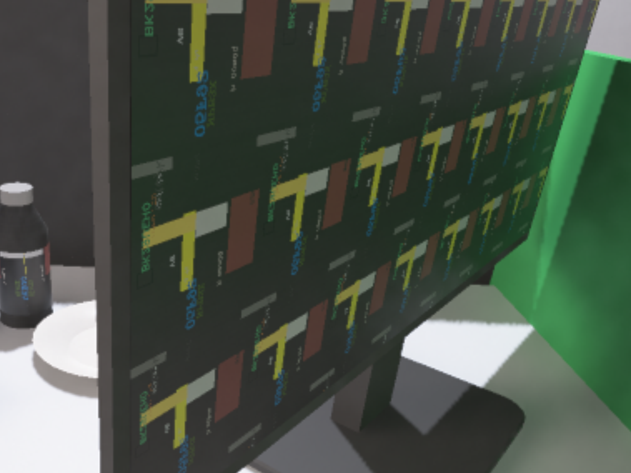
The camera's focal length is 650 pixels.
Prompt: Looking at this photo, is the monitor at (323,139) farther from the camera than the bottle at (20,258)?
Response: no

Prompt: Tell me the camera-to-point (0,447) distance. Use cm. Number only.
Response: 43.7

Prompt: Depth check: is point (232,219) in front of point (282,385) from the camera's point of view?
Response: yes

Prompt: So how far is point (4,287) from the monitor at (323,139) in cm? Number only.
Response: 41.7

